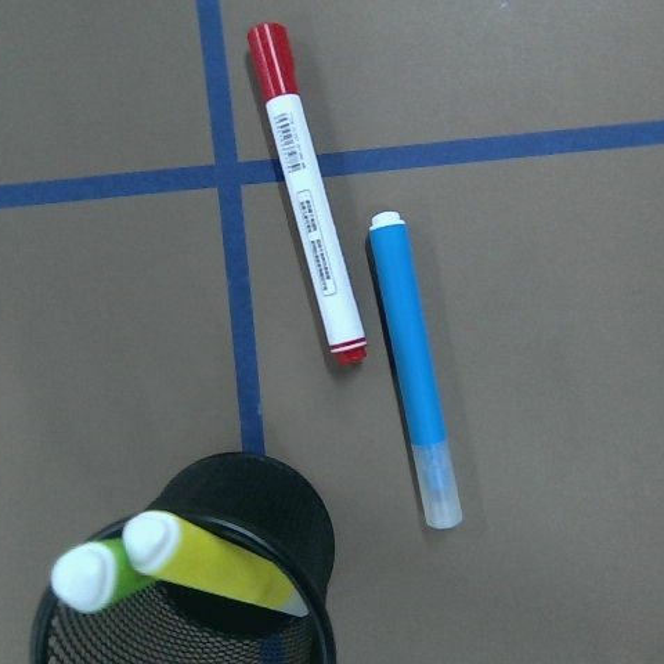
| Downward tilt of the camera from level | 88° |
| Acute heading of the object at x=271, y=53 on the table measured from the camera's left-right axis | 76° |
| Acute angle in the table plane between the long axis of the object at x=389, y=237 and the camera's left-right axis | 79° |
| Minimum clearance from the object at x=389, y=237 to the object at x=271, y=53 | 0.010 m |
